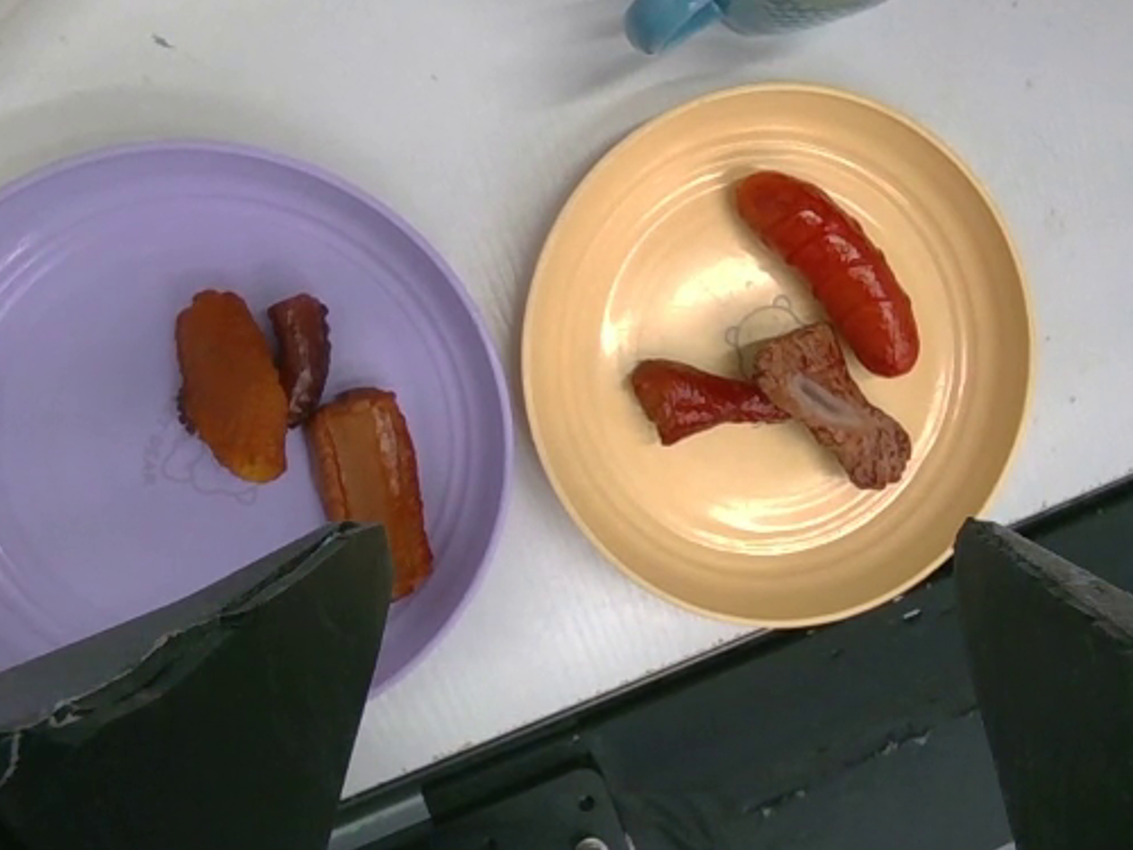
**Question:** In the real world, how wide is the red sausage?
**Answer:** Around 1.1 inches

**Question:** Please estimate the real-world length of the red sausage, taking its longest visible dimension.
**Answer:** Around 3.6 inches

